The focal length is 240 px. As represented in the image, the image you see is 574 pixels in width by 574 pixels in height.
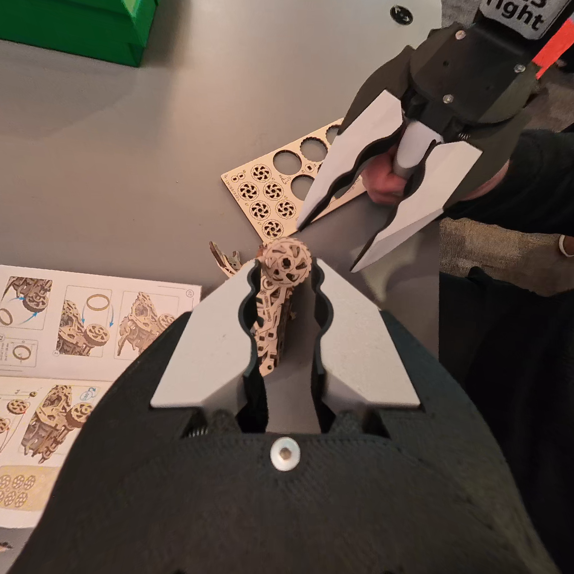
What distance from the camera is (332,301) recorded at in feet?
0.322

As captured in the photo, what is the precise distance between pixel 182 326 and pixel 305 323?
16.0 cm

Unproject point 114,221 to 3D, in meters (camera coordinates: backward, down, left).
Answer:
(-0.228, -0.062, 0.164)

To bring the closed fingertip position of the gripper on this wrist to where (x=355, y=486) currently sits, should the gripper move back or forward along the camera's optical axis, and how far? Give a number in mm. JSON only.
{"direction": "back", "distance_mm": 107}

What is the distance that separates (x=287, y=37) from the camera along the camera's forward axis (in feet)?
1.000

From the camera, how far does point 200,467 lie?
4.7 cm

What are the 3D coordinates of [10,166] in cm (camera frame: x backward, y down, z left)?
(-22.3, -11.1, 25.6)

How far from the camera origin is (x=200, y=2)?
29.5 cm

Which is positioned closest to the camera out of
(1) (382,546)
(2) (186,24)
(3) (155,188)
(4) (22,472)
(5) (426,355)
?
(1) (382,546)

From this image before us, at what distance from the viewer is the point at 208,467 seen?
0.047 metres

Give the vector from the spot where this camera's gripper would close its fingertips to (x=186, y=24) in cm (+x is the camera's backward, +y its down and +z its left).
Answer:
(-13.4, -29.5, 11.9)

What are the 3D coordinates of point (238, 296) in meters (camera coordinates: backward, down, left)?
(-0.101, 0.004, 0.020)

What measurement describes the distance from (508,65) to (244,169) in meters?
0.209

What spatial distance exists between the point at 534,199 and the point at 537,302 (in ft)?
0.369

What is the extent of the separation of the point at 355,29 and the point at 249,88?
0.184m

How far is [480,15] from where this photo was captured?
0.142 meters

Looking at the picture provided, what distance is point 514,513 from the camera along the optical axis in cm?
4.5

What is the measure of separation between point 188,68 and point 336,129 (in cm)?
18.2

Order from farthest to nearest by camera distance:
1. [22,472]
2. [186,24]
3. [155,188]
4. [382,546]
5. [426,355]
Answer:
1. [186,24]
2. [155,188]
3. [22,472]
4. [426,355]
5. [382,546]

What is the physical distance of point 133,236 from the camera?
227mm

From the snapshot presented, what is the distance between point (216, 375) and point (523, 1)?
0.228 m

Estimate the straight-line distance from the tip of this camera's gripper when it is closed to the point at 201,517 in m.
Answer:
0.124

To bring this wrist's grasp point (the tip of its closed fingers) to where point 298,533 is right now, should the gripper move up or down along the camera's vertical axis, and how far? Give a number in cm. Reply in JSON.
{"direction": "down", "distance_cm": 5.6}

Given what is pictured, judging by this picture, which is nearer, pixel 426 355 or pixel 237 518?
pixel 237 518

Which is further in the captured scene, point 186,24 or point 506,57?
point 186,24

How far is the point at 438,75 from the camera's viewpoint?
0.483ft

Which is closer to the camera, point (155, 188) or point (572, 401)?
point (572, 401)
